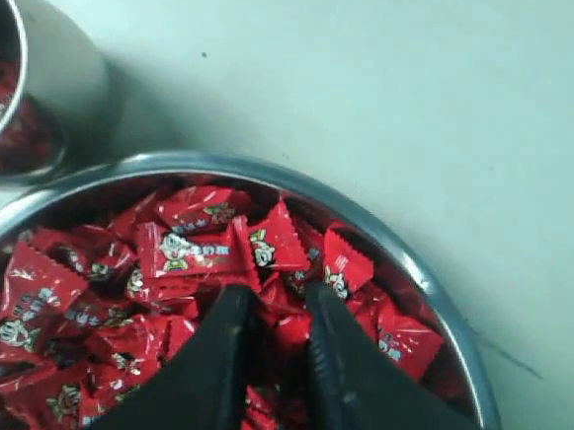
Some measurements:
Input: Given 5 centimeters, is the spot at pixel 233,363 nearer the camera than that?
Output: no
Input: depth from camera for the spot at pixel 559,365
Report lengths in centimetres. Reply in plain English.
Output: Close to 21.5 centimeters.
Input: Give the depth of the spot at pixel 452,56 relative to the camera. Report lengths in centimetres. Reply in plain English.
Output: It's roughly 21.3 centimeters from the lens.
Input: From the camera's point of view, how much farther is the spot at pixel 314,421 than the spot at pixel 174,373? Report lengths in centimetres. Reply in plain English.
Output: Something like 2.3 centimeters.
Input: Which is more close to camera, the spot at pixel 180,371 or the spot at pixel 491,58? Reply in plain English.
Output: The spot at pixel 180,371, I think.
